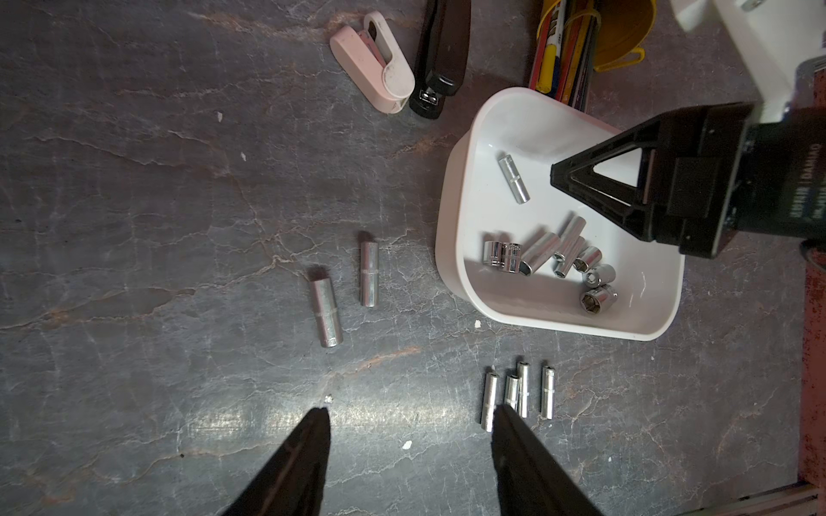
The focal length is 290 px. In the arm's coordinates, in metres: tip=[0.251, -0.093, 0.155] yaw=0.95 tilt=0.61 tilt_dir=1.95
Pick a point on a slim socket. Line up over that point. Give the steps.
Slim socket: pixel (325, 308)
Where the gripper would land: (346, 329)
Offset right in the image ≈ -0.018 m
Offset up in the image ≈ 0.018 m
Image right, in the arm's axes = (cos(yaw), sin(yaw)) = (cos(0.95), sin(0.95)) = (0.582, 0.813)
Image up, in the arm's axes = (-sin(yaw), cos(yaw)) = (-0.813, 0.582)
Move = offset right · image right + offset up · image up = -0.018 · (0.582, 0.813) + 0.018 · (-0.813, 0.582) = (-0.025, -0.004) m
Goal = tip + move = (0.251, -0.093) + (-0.025, -0.004) = (0.226, -0.097) m
Length of the move = √((-0.025)² + (-0.004)²) = 0.025 m
Already lined up (within 0.02 m)? 0.025 ≥ 0.02, so no
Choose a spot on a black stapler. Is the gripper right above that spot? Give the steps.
Black stapler: pixel (445, 31)
Where the gripper would land: (346, 329)
Offset right in the image ≈ 0.067 m
Offset up in the image ≈ 0.215 m
Image right, in the arm's axes = (cos(yaw), sin(yaw)) = (cos(0.95), sin(0.95)) = (0.582, 0.813)
Image up, in the arm's axes = (-sin(yaw), cos(yaw)) = (-0.813, 0.582)
Move = offset right · image right + offset up · image up = 0.067 · (0.582, 0.813) + 0.215 · (-0.813, 0.582) = (-0.136, 0.180) m
Goal = tip + move = (0.251, -0.093) + (-0.136, 0.180) = (0.115, 0.087) m
Length of the move = √((-0.136)² + 0.180²) = 0.226 m
Lined up (within 0.02 m)? 0.226 ≥ 0.02, so no
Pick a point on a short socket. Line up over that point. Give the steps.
Short socket: pixel (598, 299)
Where the gripper would land: (346, 329)
Offset right in the image ≈ 0.256 m
Offset up in the image ≈ 0.013 m
Image right, in the arm's axes = (cos(yaw), sin(yaw)) = (cos(0.95), sin(0.95)) = (0.582, 0.813)
Image up, in the arm's axes = (-sin(yaw), cos(yaw)) = (-0.813, 0.582)
Move = offset right · image right + offset up · image up = 0.256 · (0.582, 0.813) + 0.013 · (-0.813, 0.582) = (0.138, 0.216) m
Goal = tip + move = (0.251, -0.093) + (0.138, 0.216) = (0.389, 0.123) m
Length of the move = √(0.138² + 0.216²) = 0.256 m
Already lined up (within 0.02 m)? 0.256 ≥ 0.02, so no
